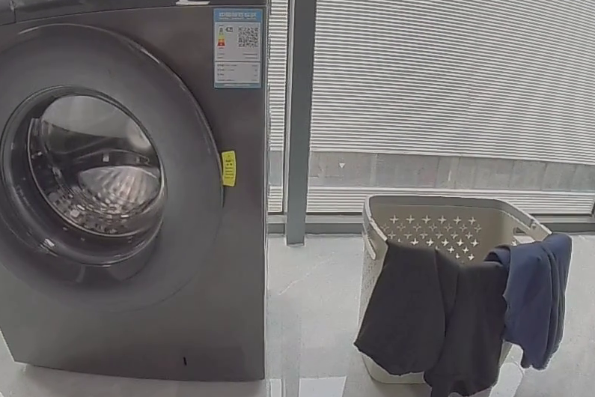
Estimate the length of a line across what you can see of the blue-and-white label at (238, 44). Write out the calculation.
Real size: about 11.0 cm
Edge pixels: (238, 8), (238, 88)
Size in the image = 88 - 8 = 80 px
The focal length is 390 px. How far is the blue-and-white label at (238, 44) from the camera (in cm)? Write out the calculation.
Distance = focal length * real size / size in the image = 390 * 11.0 / 80 = 53.6 cm
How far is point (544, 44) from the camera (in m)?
1.27
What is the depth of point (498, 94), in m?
1.35
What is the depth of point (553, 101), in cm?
136.8
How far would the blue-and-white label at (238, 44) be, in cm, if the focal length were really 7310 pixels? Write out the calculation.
Distance = focal length * real size / size in the image = 7310 * 11.0 / 80 = 1005.1 cm
